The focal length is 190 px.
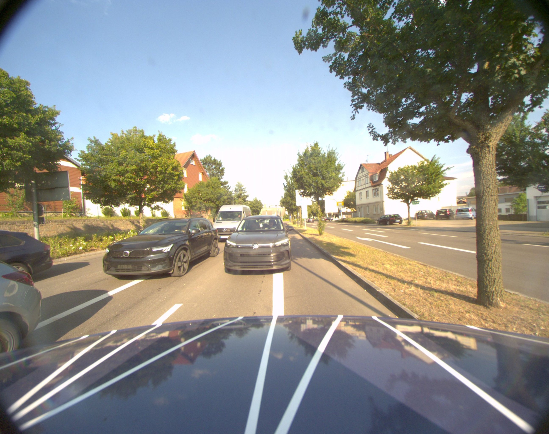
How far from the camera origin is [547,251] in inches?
296

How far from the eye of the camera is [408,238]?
12755 mm

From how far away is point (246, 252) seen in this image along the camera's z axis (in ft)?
15.6

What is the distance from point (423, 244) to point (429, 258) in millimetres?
3906

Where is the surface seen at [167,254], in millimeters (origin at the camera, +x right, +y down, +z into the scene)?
(-2728, 880, 4856)

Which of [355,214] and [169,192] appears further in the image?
[355,214]

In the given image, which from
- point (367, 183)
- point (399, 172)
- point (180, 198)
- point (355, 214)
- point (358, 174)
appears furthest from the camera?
point (355, 214)

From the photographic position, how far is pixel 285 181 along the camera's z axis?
23585mm

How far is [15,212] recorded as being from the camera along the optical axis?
624 inches

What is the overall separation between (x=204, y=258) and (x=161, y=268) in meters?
2.34

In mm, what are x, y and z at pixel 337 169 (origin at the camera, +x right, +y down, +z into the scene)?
(4117, -3287, 12722)

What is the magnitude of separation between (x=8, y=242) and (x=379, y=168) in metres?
42.5

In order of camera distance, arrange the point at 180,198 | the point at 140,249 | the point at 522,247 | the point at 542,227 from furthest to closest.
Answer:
the point at 180,198 > the point at 542,227 > the point at 522,247 > the point at 140,249

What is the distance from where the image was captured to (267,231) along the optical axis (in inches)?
275

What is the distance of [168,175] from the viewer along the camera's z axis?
14844 millimetres

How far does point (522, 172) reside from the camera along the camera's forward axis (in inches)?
456

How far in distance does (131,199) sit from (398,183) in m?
26.4

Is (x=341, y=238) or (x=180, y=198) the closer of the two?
(x=341, y=238)

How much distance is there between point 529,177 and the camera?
11058 millimetres

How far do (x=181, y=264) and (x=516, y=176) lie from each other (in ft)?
62.5

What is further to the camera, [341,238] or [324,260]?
[341,238]

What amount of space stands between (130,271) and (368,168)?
134ft

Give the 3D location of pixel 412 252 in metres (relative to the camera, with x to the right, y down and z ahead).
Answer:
(5.76, 1.38, 8.09)
